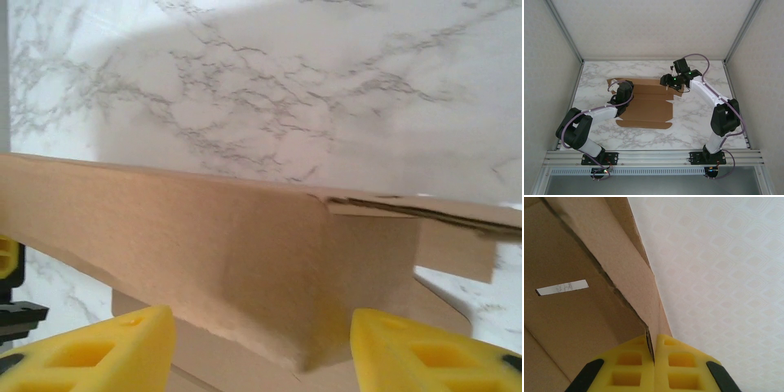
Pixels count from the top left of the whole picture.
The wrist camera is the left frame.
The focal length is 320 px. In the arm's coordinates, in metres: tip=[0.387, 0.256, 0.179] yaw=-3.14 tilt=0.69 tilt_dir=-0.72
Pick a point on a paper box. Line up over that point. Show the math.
Paper box: pixel (229, 253)
Where the gripper would land: (262, 323)
Gap right in the image ≈ -0.012 m
Gap up in the image ≈ 0.019 m
Image right, in the arm's axes = (cos(yaw), sin(yaw)) = (cos(-3.14), sin(-3.14)) = (-1.000, -0.002)
Image up, in the arm's axes = (-sin(yaw), cos(yaw)) = (0.002, -1.000)
Move = gap right · image right + gap up · image up = -0.012 · (-1.000, -0.002) + 0.019 · (0.002, -1.000) = (0.012, -0.019) m
New position = tip + move = (0.387, 0.256) + (0.012, -0.019) = (0.399, 0.237) m
Length of the move = √(0.012² + (-0.019)²) = 0.022 m
Already lined up (within 0.02 m)? 0.022 ≥ 0.02, so no
